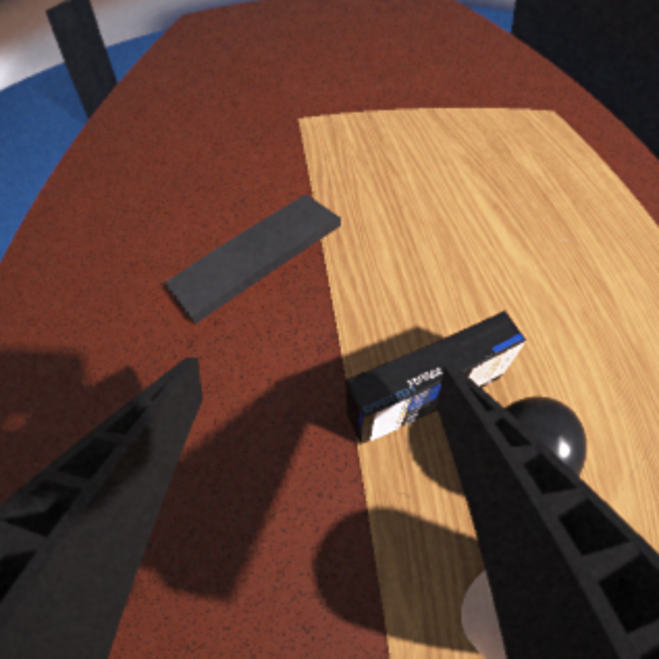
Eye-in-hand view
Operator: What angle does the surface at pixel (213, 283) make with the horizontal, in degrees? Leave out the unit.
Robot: 0
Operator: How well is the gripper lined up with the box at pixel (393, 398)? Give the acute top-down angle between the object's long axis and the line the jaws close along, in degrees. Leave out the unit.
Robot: 24
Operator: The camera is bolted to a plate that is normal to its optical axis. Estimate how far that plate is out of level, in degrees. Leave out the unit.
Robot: 32
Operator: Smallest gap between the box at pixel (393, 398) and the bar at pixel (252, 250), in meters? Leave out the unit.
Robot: 0.088
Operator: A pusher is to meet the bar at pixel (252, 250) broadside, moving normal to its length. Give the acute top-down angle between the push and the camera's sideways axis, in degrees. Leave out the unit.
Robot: 52
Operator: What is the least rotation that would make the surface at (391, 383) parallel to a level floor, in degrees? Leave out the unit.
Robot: 0
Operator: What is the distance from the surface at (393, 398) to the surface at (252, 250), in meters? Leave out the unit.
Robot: 0.124
